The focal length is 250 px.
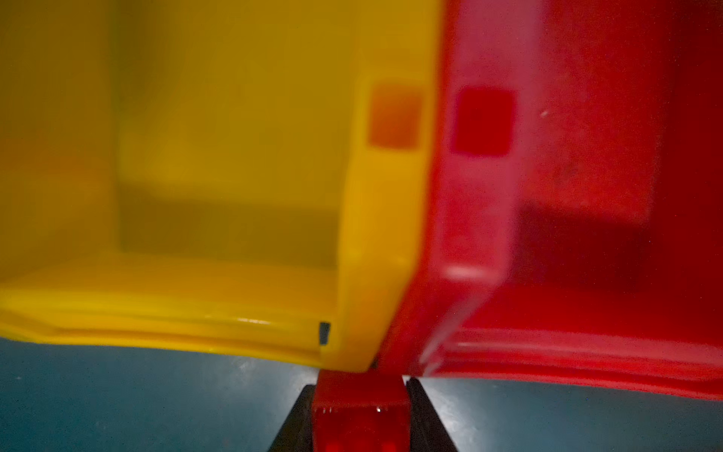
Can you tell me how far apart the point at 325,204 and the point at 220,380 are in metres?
0.091

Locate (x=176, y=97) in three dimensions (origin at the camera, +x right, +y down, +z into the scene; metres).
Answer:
(-0.073, -0.053, 0.101)

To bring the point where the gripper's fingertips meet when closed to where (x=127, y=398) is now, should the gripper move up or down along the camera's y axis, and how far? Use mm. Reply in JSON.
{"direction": "down", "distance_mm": 20}

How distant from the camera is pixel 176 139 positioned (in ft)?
0.338

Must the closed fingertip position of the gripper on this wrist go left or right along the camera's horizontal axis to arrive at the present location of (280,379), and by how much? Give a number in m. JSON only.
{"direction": "left", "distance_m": 0.035}

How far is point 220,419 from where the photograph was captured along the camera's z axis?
0.119m

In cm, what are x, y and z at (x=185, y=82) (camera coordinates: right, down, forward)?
(-6.9, -5.8, 10.1)

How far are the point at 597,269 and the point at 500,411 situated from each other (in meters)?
0.072

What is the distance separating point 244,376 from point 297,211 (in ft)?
0.248

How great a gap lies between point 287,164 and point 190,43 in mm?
57

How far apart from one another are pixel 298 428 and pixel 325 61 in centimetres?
11.7

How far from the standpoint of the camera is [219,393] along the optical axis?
0.388ft

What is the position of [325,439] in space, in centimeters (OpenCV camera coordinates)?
(-0.9, 4.9, 6.6)

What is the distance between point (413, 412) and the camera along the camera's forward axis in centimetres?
7.4

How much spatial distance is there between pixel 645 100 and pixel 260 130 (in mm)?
152

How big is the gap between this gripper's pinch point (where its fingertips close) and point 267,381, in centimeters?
4.9

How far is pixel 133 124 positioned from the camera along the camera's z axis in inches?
4.03

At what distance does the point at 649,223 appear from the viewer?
102 millimetres

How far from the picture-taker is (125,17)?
0.098 meters

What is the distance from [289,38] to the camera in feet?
0.325

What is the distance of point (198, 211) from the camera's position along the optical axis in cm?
10.6

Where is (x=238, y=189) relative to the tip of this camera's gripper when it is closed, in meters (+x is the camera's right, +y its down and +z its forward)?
(-0.049, -0.070, 0.011)
